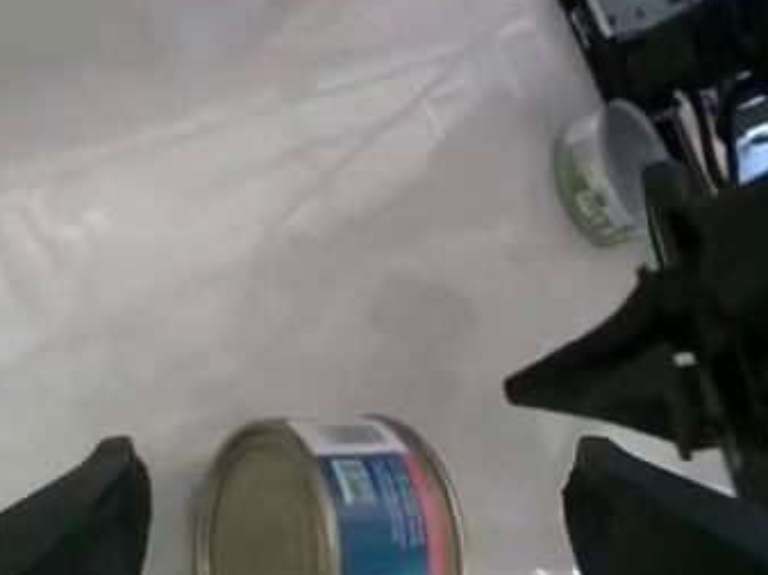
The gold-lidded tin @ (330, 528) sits 8.2 centimeters from the gripper's fingertips.
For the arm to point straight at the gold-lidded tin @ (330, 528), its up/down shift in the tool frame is 5.1 centimeters down.
